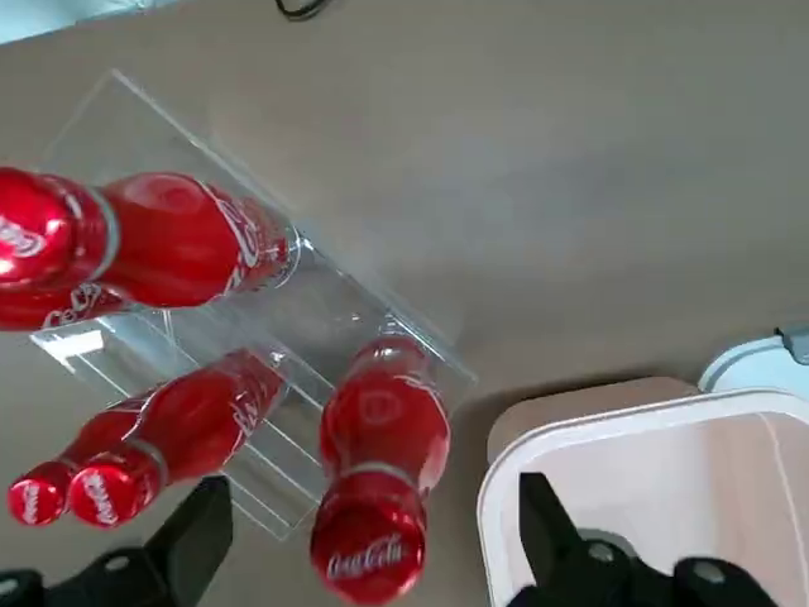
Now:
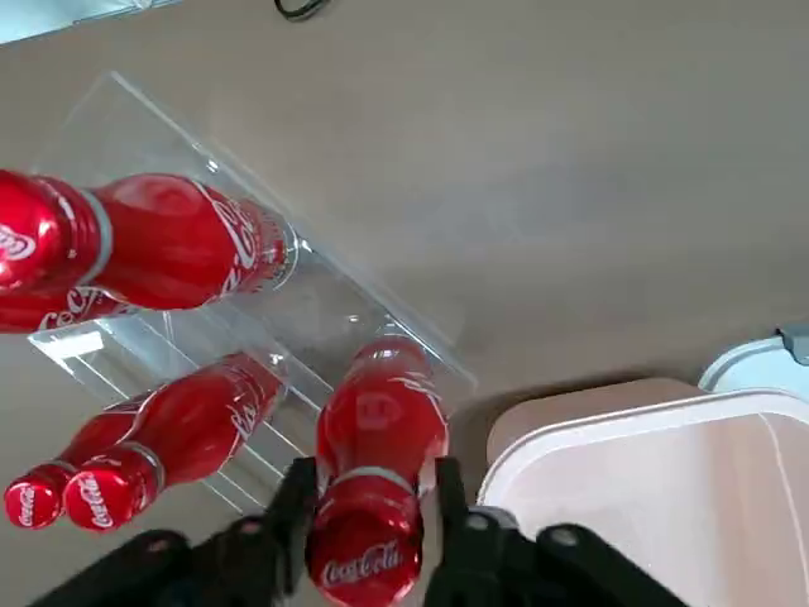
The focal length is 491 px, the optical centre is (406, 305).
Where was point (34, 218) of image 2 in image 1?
[43, 215]
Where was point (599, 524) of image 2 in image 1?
[602, 522]
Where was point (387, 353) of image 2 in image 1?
[388, 351]
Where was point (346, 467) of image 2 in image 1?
[349, 463]
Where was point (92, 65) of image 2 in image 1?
[94, 64]
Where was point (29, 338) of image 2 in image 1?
[32, 336]
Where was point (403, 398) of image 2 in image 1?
[405, 396]
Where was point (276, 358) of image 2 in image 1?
[277, 356]
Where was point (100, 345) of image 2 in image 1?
[101, 344]
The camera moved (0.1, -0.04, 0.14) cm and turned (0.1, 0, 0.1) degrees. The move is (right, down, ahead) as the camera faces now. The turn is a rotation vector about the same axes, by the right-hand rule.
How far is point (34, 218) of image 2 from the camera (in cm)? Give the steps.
Same point in image 1: (43, 215)
Lens distortion: small
Without the rotation = (43, 215) rotated by (-0.1, 0, -0.1) degrees = (43, 217)
Disparity in x = 43 - 34 = 9 px, too small to triangulate
Depth ≈ 10.7 cm
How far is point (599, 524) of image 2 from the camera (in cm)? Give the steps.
Same point in image 1: (602, 522)
Lens distortion: small
Without the rotation = (602, 522) rotated by (-0.1, 0, -0.1) degrees = (603, 523)
Disparity in x = 603 - 599 = 4 px, too small to triangulate
Depth ≈ 45.4 cm
